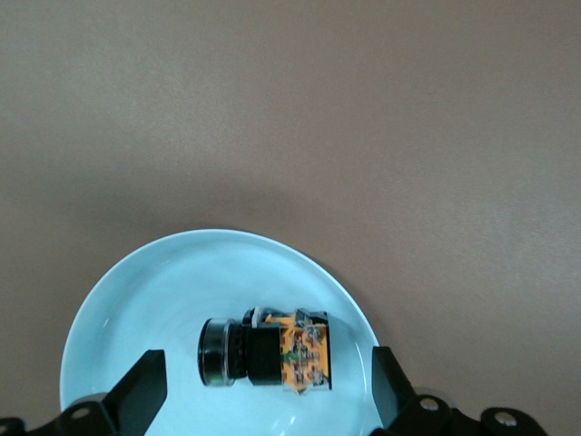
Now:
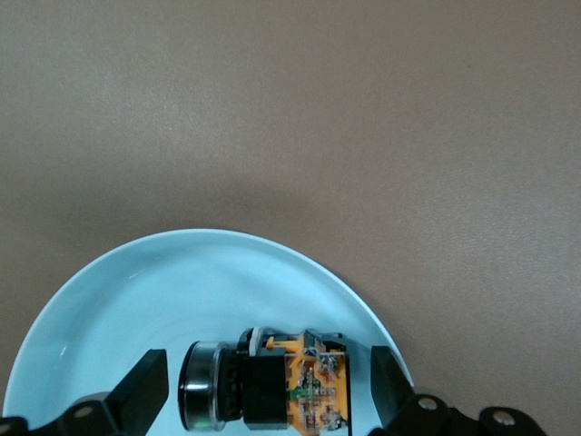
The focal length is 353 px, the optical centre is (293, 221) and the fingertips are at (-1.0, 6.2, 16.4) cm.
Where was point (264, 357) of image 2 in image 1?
[264, 329]
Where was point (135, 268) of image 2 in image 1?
[160, 260]
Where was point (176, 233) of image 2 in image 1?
[193, 233]
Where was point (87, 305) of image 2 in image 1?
[123, 290]
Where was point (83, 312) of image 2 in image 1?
[119, 296]
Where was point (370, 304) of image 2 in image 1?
[350, 289]
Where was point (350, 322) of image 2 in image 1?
[333, 303]
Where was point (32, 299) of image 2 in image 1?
[76, 286]
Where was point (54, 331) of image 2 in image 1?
[97, 310]
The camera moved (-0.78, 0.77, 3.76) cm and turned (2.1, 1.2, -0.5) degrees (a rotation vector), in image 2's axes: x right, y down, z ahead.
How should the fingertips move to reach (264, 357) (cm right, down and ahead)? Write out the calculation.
Match in image 1: (264, 329)
Lens distortion: small
Corrected for the turn = (264, 329) rotated by (-2.1, -1.2, 0.5) degrees = (255, 343)
Parallax in y = 343 - 357 = -14 px
Pixels from centre = 343 - 221 = 122 px
Depth = (focal length * move down - pixels from centre * move ahead) / parallax = (353 * 0.77 - 122 * 3.76) / (-14) = (271.81 - 458.72) / (-14) = -186.91 / (-14) = 13.4 cm
Right of the camera = (x - centre x) * depth / focal length = (264 - 293) * 13.4 / 353 = -1.1 cm
Down from the camera = (y - centre y) * depth / focal length = (357 - 221) * 13.4 / 353 = 5.2 cm
From the fingertips = (right, down, depth) - fingertips = (-1.1, 5.2, 13.4) - (-1.0, 6.2, 16.4) = (-0.1, -1.0, -3.0) cm
Between the fingers? maybe
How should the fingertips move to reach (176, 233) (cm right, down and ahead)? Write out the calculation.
Match in image 1: (193, 233)
Lens distortion: small
Corrected for the turn = (193, 233) rotated by (-2.1, -1.2, 0.5) degrees = (185, 245)
Parallax in y = 245 - 233 = 12 px
Pixels from centre = 245 - 221 = 24 px
Depth = (focal length * move down - pixels from centre * move ahead) / parallax = (353 * 0.77 - 24 * 3.76) / 12 = (271.81 - 90.24) / 12 = 181.57 / 12 = 15.1 cm
Right of the camera = (x - centre x) * depth / focal length = (176 - 293) * 15.1 / 353 = -5.0 cm
Down from the camera = (y - centre y) * depth / focal length = (233 - 221) * 15.1 / 353 = 0.5 cm
From the fingertips = (right, down, depth) - fingertips = (-5.0, 0.5, 15.1) - (-1.0, 6.2, 16.4) = (-4.0, -5.7, -1.3) cm
Between the fingers? no
